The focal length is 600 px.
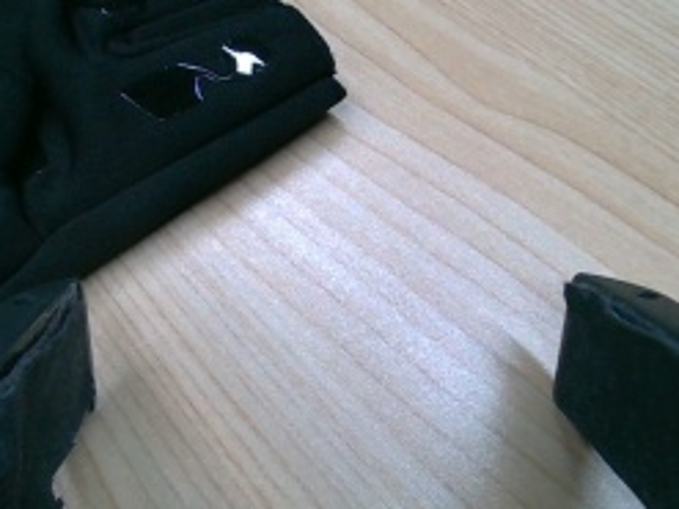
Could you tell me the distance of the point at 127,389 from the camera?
0.100 m

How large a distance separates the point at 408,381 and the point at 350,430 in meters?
0.014

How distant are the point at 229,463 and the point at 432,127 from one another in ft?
0.274

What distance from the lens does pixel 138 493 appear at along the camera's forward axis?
0.300 ft

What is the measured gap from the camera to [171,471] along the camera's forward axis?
9.4cm

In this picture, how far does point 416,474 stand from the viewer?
0.324 feet

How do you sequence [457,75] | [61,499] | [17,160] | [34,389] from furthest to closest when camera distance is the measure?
[457,75]
[17,160]
[61,499]
[34,389]

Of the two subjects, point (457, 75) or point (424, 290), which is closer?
point (424, 290)

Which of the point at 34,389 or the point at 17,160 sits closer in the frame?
the point at 34,389

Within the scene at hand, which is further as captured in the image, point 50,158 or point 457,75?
point 457,75

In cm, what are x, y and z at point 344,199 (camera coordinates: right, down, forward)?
(0.1, -1.1, 12.4)

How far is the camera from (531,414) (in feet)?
0.348

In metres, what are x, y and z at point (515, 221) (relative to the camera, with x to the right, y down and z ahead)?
(0.035, -0.007, 0.126)

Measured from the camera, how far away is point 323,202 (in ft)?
0.404

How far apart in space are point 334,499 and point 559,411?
0.042 metres

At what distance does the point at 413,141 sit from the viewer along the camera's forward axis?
0.133 metres

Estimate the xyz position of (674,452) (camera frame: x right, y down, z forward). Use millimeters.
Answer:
(38, 22, 72)

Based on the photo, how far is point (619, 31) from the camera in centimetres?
15.8

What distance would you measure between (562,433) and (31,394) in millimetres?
84

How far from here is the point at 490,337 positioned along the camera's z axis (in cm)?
11.2

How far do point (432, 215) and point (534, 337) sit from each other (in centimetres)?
3.0

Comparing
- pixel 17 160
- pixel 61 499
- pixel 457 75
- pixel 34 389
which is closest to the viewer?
pixel 34 389

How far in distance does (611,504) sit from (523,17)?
11.5cm
